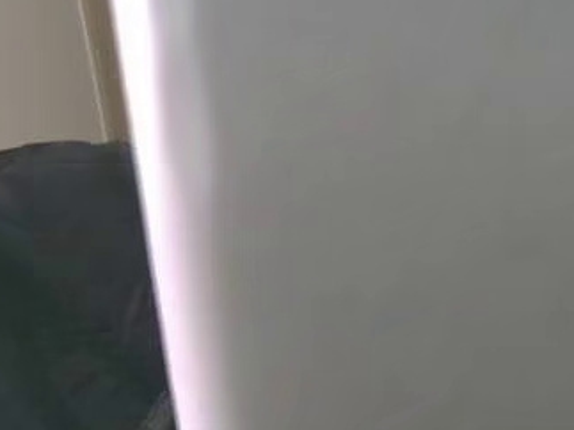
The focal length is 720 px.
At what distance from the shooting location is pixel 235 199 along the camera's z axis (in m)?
0.05

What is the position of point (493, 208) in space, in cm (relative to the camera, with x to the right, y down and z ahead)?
(1.4, 0.0, 4.9)

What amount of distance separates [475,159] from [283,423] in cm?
2.6

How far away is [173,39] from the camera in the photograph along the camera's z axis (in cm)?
4.8

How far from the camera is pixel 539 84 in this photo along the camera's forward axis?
0.04 m

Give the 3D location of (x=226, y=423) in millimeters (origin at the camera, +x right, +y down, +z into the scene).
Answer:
(-5, 17, 58)

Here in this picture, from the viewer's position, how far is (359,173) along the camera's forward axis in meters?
0.05

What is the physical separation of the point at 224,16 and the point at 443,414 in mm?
34

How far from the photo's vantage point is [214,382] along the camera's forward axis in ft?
0.19

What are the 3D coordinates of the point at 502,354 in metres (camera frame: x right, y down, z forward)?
(0.016, 0.011, 0.053)

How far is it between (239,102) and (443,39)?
1.4cm

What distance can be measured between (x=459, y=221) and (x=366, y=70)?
0.040 ft

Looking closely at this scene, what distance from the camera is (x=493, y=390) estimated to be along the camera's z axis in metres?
0.05

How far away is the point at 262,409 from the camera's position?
57 mm

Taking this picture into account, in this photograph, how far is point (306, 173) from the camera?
5.0 centimetres

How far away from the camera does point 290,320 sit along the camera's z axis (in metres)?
0.05
